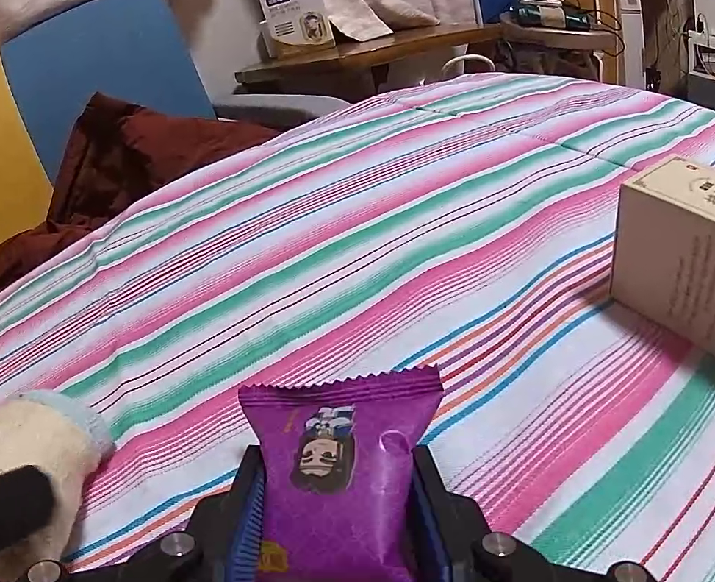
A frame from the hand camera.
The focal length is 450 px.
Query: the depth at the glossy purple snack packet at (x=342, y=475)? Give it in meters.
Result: 0.09 meters
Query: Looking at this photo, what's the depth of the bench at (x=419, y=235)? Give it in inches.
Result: 9 inches
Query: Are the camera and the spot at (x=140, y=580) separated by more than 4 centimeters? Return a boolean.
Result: True
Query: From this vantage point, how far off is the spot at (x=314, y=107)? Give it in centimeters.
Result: 61 centimeters
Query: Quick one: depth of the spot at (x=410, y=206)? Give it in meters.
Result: 0.26 meters
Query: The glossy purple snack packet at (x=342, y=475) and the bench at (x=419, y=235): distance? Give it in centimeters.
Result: 16 centimeters
